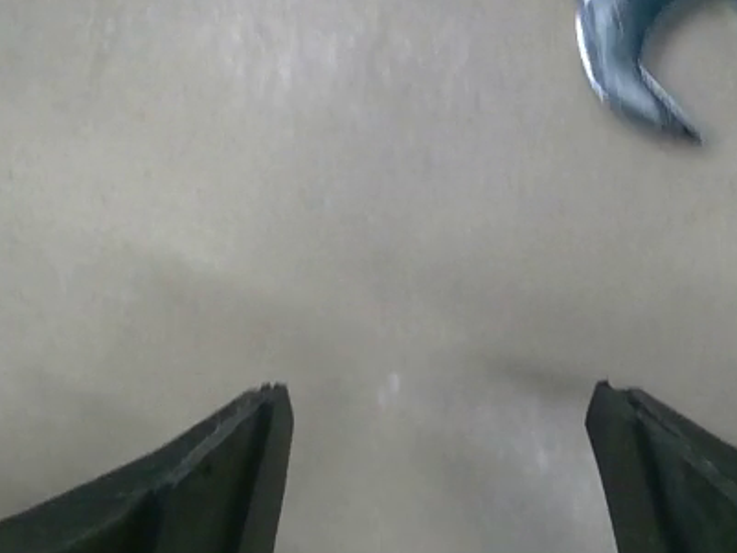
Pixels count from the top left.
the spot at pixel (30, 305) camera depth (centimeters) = 23.5
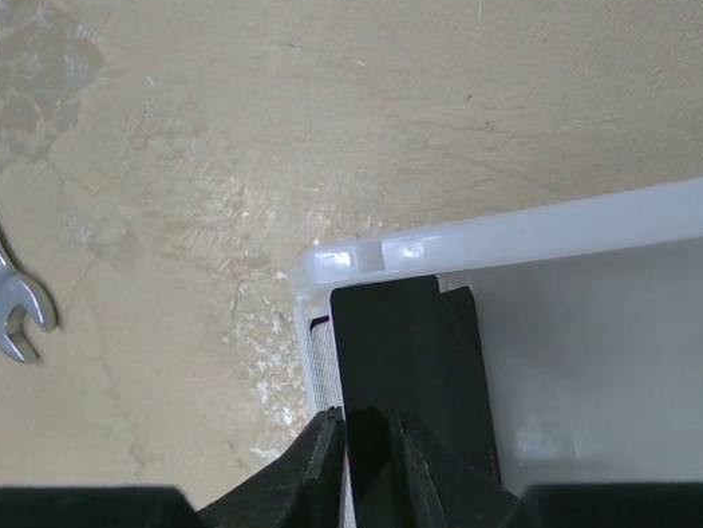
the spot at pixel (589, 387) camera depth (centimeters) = 18.5
